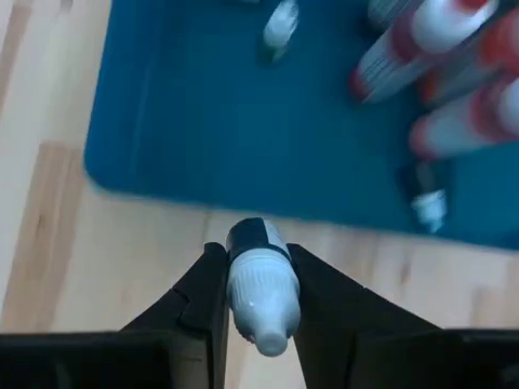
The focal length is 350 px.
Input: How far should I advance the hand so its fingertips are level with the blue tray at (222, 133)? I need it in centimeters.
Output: 16.0
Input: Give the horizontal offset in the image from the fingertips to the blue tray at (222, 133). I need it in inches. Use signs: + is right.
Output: -0.4
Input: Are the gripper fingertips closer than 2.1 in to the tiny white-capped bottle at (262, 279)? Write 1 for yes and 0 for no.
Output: 1
